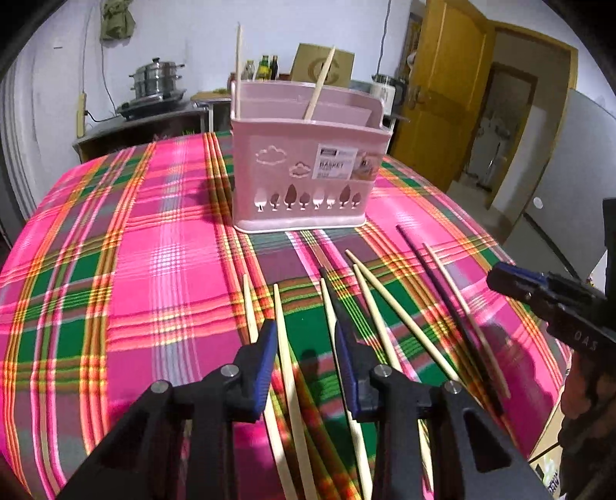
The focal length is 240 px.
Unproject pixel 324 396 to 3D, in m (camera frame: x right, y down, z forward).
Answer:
(0.013, 0.082, 0.130)

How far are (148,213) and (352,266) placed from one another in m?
0.23

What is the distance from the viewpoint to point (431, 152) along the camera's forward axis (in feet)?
4.77

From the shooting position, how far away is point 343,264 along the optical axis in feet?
0.70

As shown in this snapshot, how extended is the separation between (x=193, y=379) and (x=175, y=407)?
0.233 ft

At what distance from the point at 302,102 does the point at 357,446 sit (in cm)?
27.5

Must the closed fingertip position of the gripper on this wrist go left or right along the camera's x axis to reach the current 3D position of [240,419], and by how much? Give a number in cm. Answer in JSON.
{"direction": "left", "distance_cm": 2.1}

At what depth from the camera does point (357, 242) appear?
0.24 m

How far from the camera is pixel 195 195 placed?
0.867ft

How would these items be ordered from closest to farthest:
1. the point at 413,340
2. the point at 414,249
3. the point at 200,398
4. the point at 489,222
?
1. the point at 200,398
2. the point at 413,340
3. the point at 414,249
4. the point at 489,222

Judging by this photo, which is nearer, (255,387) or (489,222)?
(255,387)

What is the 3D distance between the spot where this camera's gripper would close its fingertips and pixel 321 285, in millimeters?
65

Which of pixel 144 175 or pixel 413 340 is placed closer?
pixel 413 340

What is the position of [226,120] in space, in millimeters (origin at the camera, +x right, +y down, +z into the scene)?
(-457, -849, 1159)

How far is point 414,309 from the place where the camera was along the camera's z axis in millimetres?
185

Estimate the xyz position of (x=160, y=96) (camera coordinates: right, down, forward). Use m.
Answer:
(-0.667, -0.779, 0.737)

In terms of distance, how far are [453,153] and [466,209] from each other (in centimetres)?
86.3

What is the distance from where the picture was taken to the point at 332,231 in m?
0.24

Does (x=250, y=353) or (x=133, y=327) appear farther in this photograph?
(x=133, y=327)

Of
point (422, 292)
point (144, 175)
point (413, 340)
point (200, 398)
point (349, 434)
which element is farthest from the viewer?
point (144, 175)

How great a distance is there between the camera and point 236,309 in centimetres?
16.6

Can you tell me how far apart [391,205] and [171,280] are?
28.2 cm

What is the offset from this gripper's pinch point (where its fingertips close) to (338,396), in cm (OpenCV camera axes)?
(2.2, 4.8, 0.0)

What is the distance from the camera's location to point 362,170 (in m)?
0.21

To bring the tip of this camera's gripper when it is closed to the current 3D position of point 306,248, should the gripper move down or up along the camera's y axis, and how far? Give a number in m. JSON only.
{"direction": "up", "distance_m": 0.050}

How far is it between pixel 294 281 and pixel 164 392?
0.14 metres

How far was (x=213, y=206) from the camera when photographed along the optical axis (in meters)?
0.25
